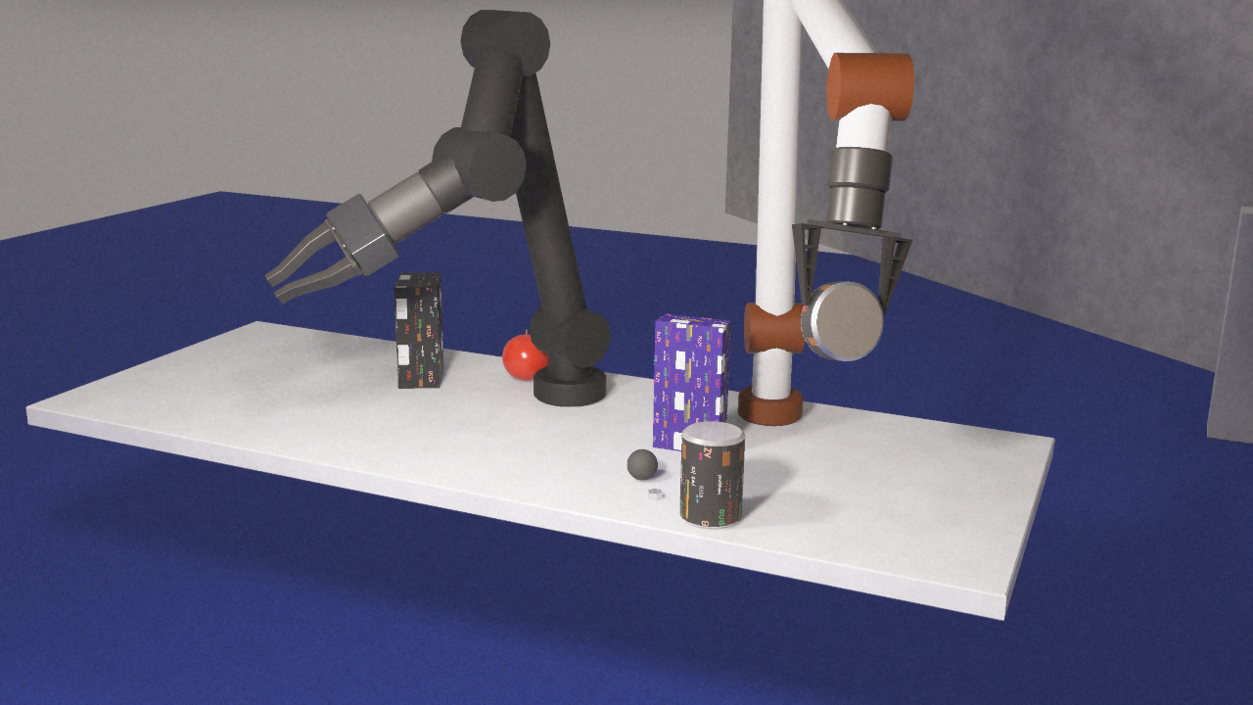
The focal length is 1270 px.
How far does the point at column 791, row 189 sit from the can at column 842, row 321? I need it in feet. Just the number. 1.5
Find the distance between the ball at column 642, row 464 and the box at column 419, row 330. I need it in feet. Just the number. 1.6
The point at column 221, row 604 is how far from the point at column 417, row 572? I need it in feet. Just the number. 1.4
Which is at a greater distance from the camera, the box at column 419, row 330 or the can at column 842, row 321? box
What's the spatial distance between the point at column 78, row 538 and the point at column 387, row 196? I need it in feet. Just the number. 6.2
